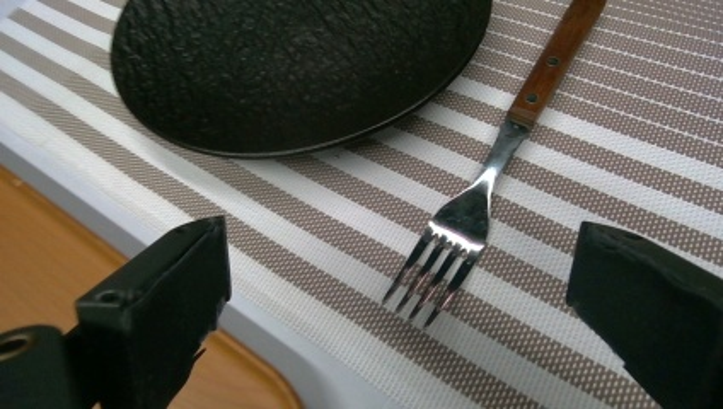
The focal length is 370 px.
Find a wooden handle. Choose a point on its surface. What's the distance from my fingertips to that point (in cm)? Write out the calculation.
Where the fingertips would meet: pixel (390, 226), depth ≈ 11.2 cm
Wooden handle: pixel (578, 21), depth ≈ 18.8 cm
Ahead = object depth − fingertip depth = 18.8 − 11.2 = 7.6 cm
Right of the fingertips ≈ 10.3 cm
Down from the fingertips ≈ -10.0 cm
Distance = √(ahead² + right² + down²) = √(7.6² + 10.3² + (-10.0)²) = 16.2 cm
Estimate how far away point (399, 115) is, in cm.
16.0
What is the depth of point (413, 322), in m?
0.14
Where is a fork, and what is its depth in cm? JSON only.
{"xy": [452, 242], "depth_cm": 15.4}
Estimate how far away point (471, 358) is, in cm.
13.5
